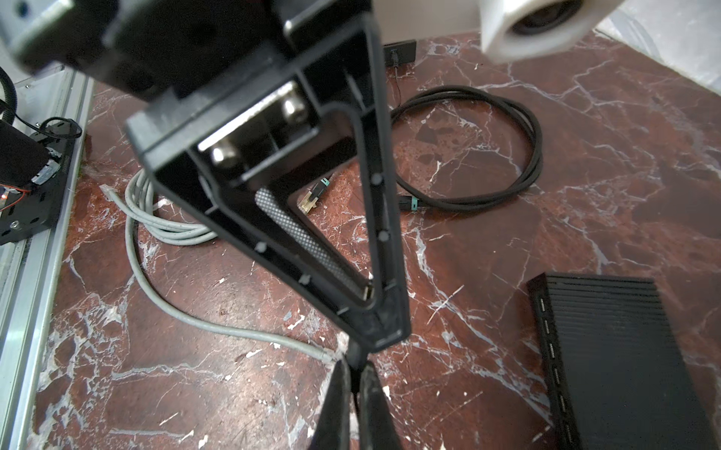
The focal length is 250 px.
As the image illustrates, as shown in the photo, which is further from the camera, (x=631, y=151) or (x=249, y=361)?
(x=631, y=151)

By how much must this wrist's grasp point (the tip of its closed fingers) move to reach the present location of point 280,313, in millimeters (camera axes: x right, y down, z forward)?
(-62, 21, 130)

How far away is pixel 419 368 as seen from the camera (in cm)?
19.1

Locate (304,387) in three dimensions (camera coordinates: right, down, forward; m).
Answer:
(-0.036, 0.116, 0.196)

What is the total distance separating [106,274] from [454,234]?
360 mm

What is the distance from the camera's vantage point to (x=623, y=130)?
25.5 centimetres

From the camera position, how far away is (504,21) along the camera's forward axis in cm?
7.8

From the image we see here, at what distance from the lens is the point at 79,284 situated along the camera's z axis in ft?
0.891

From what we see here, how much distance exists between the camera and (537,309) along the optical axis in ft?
0.616

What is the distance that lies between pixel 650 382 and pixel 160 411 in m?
0.339

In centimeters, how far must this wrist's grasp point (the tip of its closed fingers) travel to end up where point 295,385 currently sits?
13.0

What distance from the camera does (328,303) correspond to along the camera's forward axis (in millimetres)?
79

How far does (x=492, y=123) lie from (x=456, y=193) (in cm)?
9.9

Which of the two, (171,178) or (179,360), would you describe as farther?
(179,360)

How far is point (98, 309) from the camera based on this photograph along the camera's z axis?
0.832 ft

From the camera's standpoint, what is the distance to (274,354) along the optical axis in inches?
8.28

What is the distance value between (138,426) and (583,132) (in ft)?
1.563

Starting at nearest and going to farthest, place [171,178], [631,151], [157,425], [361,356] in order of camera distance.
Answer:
[171,178] → [361,356] → [157,425] → [631,151]

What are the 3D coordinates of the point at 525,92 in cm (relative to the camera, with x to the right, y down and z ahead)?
(20.4, -14.8, 29.7)

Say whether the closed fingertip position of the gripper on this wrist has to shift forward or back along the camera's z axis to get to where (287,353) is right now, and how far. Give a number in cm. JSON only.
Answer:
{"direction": "forward", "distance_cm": 11.5}

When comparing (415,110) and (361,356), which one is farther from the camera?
(415,110)

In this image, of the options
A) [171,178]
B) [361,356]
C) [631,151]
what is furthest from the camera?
[631,151]

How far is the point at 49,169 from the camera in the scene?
34.3 centimetres

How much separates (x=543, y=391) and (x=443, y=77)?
12.91 inches

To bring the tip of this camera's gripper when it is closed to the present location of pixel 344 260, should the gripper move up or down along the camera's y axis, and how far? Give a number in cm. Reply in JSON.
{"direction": "up", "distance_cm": 3.7}

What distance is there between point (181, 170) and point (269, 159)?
22mm

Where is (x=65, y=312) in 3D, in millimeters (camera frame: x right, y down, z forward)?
(-291, 81, 258)
